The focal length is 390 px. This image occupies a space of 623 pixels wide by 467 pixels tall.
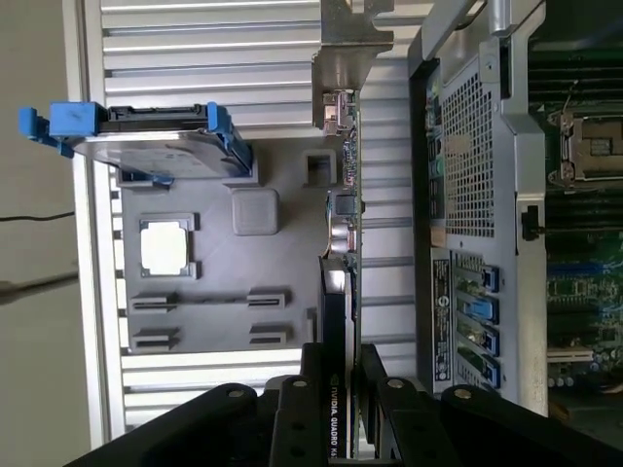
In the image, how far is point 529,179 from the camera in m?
0.212

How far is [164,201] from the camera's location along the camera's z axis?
1.221 feet

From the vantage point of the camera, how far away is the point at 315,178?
35.4 centimetres

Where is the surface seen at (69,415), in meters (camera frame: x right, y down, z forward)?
(-0.781, 0.575, 1.225)

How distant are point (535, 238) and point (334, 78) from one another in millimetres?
148

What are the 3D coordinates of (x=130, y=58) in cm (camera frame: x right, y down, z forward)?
(-17.8, -17.6, 37.5)

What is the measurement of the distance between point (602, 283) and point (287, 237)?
307 millimetres

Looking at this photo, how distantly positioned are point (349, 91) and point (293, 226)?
0.226 m

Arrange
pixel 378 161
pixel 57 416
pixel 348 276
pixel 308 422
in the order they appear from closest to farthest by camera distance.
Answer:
pixel 308 422, pixel 348 276, pixel 378 161, pixel 57 416

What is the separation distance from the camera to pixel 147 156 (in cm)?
27.1

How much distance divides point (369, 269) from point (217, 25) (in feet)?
0.930

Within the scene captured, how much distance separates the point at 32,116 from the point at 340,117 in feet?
0.587

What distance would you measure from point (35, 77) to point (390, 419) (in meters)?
1.524

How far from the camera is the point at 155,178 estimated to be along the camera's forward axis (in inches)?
13.81

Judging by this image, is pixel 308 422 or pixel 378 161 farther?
pixel 378 161

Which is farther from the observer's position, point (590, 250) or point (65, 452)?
point (65, 452)

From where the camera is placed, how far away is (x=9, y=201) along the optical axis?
3.987ft

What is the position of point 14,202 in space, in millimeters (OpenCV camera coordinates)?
(-952, -111, 1215)

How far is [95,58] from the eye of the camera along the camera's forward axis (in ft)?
1.227

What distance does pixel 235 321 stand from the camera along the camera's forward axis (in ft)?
1.239

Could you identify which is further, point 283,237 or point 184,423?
point 283,237

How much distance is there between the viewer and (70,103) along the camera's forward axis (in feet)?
0.711

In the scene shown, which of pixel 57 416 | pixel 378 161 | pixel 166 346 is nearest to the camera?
pixel 166 346
